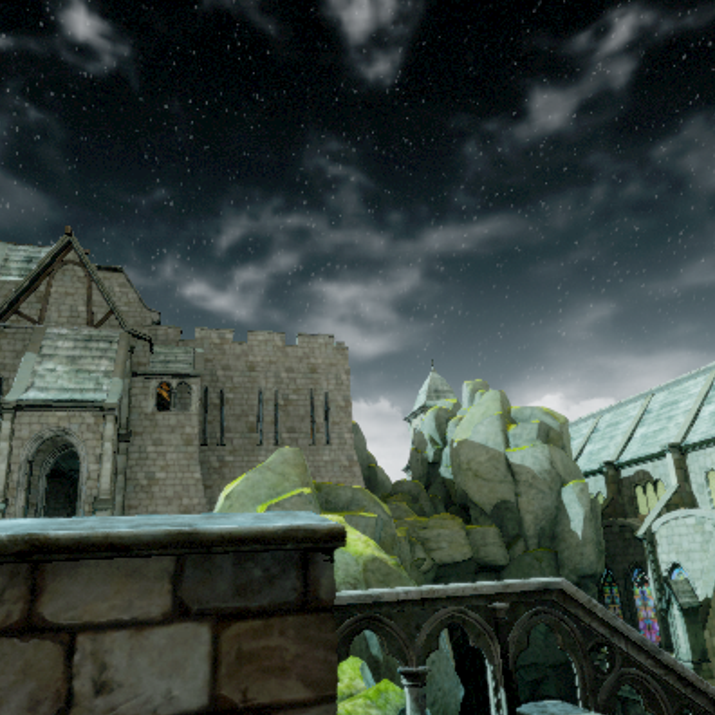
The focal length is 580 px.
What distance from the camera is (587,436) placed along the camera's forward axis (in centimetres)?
4840

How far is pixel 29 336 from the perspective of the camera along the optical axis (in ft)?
101

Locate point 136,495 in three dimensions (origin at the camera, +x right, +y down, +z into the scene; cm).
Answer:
(-1126, 715, 2897)

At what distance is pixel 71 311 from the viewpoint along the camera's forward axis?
104 ft

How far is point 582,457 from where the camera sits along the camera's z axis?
4673 centimetres

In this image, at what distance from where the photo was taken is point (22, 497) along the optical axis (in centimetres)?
2477

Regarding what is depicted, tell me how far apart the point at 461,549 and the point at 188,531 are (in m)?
33.3

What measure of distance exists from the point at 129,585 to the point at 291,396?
34.3m

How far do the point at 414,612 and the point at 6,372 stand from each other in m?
30.8

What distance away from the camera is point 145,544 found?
2.02 meters

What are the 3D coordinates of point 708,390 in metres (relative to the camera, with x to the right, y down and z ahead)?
(22.96, 2.36, 37.68)

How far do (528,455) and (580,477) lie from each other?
4000 millimetres

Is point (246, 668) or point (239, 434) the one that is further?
point (239, 434)

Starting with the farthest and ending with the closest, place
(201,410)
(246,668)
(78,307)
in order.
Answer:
1. (201,410)
2. (78,307)
3. (246,668)

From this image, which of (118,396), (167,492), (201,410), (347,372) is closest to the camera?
(118,396)

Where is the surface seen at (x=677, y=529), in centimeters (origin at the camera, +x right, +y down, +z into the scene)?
(1765, 963, 3122)

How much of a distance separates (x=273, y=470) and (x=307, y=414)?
476 inches

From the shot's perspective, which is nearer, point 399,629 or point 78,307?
point 399,629

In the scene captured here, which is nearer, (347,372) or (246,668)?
(246,668)

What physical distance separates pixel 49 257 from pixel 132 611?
34.3 m

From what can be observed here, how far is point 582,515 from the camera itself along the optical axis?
33326 millimetres

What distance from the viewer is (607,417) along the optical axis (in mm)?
48134

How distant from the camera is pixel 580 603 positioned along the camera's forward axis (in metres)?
5.67
